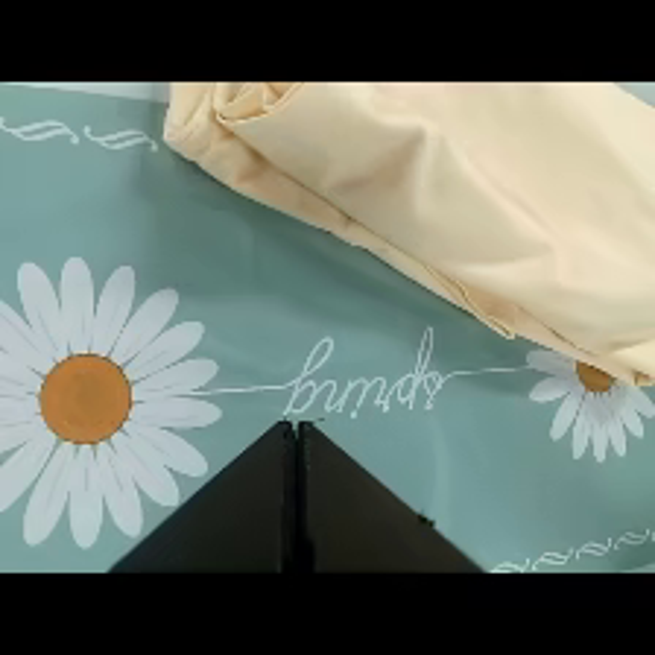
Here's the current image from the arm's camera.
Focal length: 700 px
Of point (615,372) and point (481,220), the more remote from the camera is point (615,372).
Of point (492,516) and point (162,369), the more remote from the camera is point (492,516).
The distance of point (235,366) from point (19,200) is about 12 cm.
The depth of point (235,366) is 33 cm.
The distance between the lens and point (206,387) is 32 cm.
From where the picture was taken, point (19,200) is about 29 cm away.
